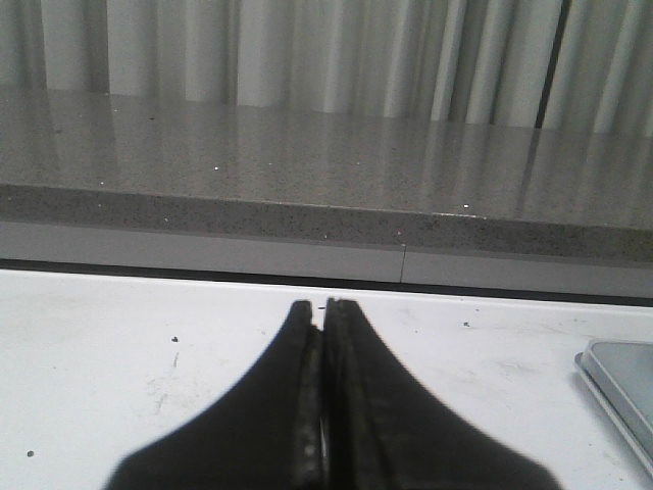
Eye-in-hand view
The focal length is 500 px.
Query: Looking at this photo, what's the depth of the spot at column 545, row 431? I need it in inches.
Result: approx. 14.7 inches
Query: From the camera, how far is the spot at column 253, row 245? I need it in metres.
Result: approx. 0.543 metres
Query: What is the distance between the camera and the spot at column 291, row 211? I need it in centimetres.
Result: approx. 52.0 centimetres
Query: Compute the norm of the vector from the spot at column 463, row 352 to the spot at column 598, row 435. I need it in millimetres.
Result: approx. 121 millimetres
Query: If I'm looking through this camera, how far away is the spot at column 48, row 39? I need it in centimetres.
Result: approx. 103.2 centimetres
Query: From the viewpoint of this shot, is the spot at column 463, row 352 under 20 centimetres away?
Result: no
